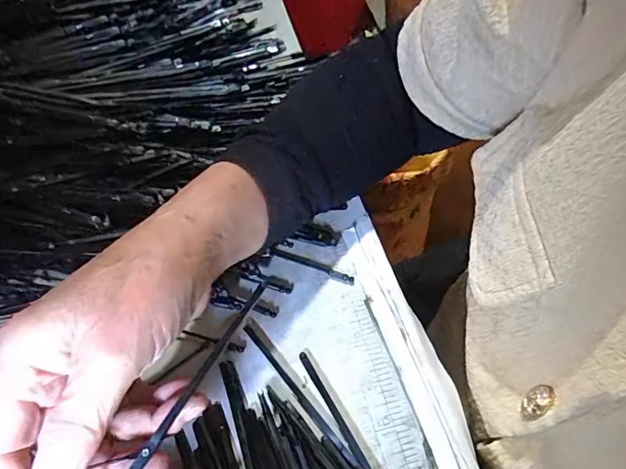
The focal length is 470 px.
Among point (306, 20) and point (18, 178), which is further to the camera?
point (306, 20)

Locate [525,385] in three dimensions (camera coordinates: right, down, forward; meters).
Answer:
(0.108, 0.077, 0.229)

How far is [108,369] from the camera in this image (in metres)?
0.170

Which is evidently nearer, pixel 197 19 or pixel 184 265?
pixel 184 265

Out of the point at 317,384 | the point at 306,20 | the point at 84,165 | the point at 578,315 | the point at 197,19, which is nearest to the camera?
the point at 578,315

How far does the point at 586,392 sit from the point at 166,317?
0.176 meters

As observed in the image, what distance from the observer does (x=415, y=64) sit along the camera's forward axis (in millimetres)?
288

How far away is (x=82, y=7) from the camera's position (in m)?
0.431

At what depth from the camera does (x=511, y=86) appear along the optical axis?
0.830 feet

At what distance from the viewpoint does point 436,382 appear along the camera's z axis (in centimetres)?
24.5

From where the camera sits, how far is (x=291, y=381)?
0.252m

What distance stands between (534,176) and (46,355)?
0.217 meters

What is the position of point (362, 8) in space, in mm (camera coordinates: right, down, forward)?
(105, -465, 1031)

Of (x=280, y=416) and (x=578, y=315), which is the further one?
(x=280, y=416)

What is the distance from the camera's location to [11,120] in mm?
349

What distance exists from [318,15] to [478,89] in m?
0.771

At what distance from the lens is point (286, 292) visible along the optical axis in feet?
0.932

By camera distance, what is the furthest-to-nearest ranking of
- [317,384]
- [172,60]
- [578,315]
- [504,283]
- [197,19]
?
1. [197,19]
2. [172,60]
3. [317,384]
4. [504,283]
5. [578,315]

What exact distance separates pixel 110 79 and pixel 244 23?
0.135 metres

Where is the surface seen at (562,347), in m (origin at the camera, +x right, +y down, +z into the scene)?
(0.116, 0.053, 0.210)

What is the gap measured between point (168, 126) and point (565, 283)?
0.263m

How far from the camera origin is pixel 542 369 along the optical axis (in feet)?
0.723

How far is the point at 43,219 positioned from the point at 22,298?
5.0 centimetres
